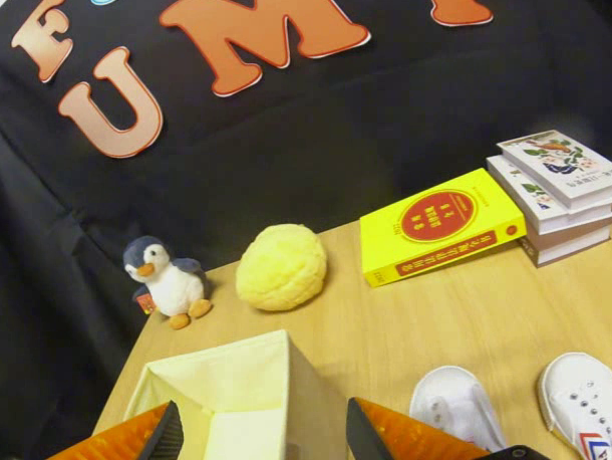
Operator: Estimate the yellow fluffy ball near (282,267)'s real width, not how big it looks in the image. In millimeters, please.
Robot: About 138 mm.
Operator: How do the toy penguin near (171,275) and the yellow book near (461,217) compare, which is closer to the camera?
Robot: Pretty sure it's the yellow book.
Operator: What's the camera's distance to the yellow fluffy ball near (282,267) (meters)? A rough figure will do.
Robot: 0.49 m from the camera.
